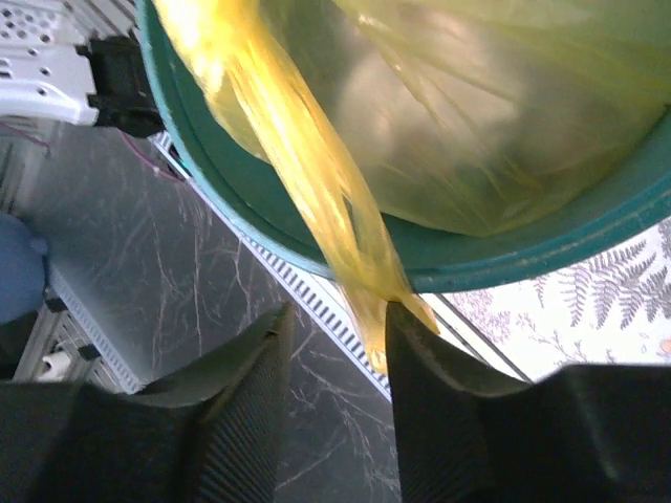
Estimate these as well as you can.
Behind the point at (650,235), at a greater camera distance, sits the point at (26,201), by 43.3 centimeters.
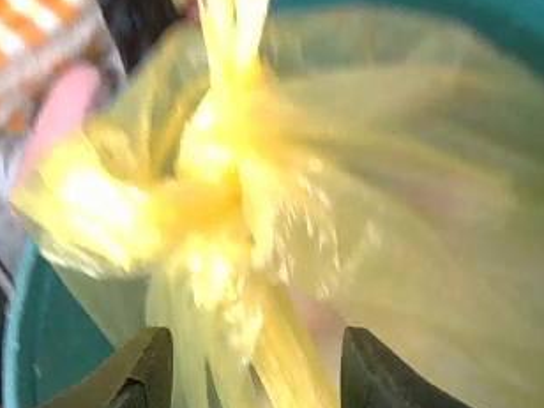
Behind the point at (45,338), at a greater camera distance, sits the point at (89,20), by 39.2 centimeters.
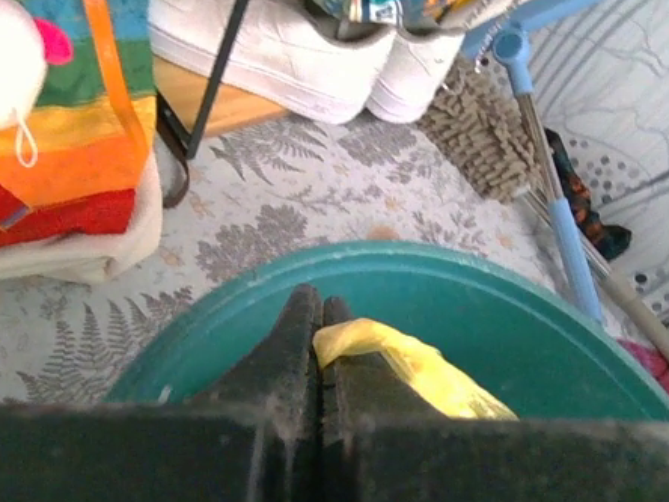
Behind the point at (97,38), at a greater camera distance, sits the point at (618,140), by 23.3 centimeters.
